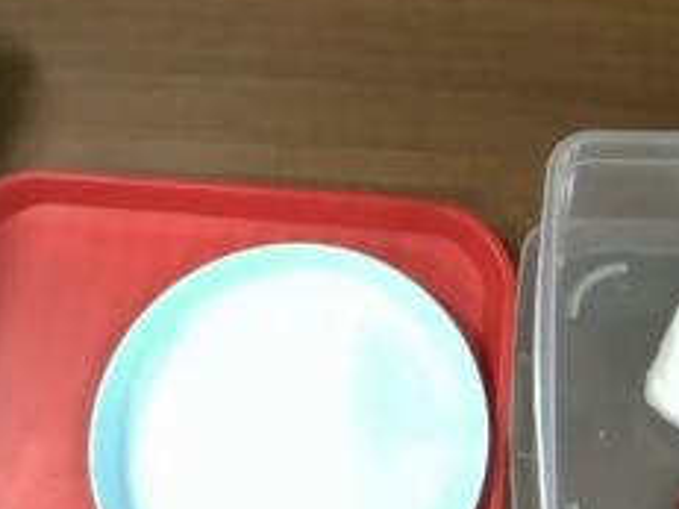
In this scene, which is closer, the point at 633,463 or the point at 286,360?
the point at 633,463

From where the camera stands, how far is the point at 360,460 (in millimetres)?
448

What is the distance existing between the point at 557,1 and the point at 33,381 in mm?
353

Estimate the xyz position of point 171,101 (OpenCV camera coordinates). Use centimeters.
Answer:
(-9.5, -8.7, 54.4)

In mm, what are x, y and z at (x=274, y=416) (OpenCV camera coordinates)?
(-31, 78, 462)

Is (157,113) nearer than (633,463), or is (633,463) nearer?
(633,463)

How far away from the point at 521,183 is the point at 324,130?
0.364 ft

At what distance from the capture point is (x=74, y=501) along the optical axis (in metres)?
0.458

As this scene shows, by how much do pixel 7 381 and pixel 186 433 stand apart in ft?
0.328

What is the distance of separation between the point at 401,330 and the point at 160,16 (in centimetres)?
24.8

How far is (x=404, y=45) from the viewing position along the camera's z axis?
541 mm

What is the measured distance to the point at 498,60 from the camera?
531 mm

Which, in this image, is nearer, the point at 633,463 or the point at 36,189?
the point at 633,463

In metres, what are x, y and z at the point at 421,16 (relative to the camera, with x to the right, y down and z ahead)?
(0.048, -0.137, 0.549)

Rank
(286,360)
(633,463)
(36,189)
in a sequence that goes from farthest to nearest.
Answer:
(36,189), (286,360), (633,463)

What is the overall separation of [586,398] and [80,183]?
282 mm

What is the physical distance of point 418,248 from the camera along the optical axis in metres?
0.490

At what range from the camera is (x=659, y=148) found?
1.261ft

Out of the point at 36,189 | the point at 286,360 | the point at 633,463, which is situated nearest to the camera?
the point at 633,463

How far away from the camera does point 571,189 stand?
1.279 feet

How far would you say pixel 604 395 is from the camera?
1.468 ft

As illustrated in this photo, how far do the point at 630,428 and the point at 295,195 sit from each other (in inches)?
7.88

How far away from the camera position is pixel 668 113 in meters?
0.507
